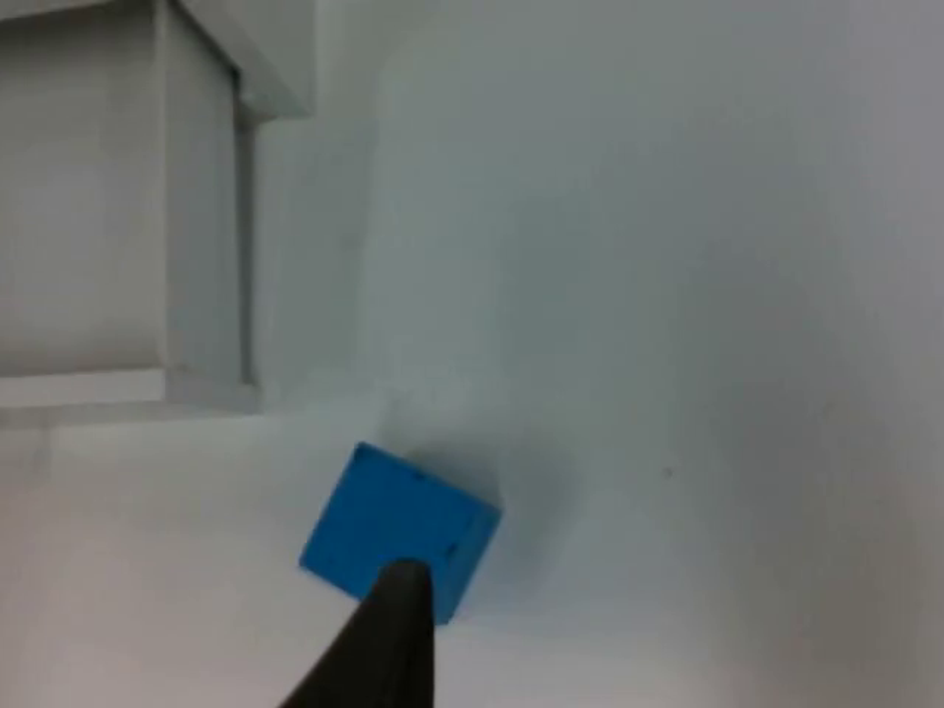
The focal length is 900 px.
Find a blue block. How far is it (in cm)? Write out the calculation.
Location: (391, 512)
Edges: (327, 503), (471, 575)
Apparent span = sqrt((471 - 327)**2 + (575 - 503)**2) = 161 px
Physical span ~ 6.0 cm
Distance from the camera = focal length * physical span / apparent span = 900 * 6.0 / 161 = 33.5 cm
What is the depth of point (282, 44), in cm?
38.9
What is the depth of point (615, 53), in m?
0.39
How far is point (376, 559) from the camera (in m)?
0.31
